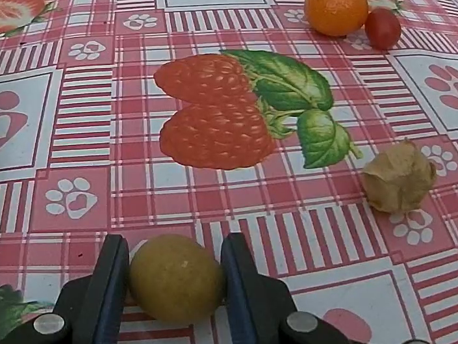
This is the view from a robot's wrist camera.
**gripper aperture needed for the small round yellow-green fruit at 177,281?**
A grasp on the small round yellow-green fruit at 177,281 requires a jaw opening of about 2.7 centimeters.

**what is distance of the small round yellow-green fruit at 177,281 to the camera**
The distance between the camera and the small round yellow-green fruit at 177,281 comes out to 10.1 centimeters.

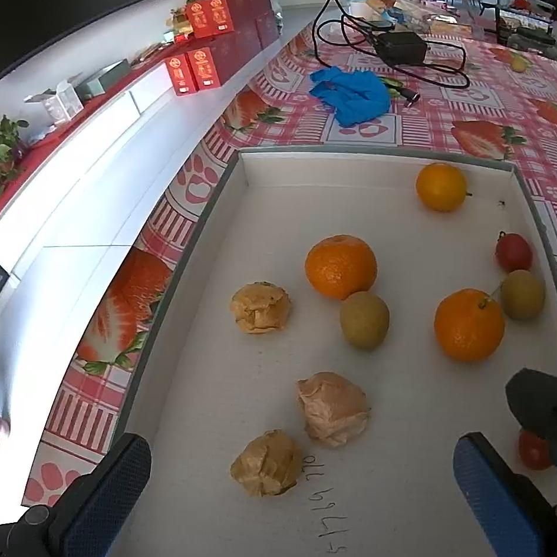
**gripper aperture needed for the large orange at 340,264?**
A grasp on the large orange at 340,264 requires a jaw opening of about 3.7 centimeters.

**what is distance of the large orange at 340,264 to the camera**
The distance between the camera and the large orange at 340,264 comes out to 18.0 centimeters.

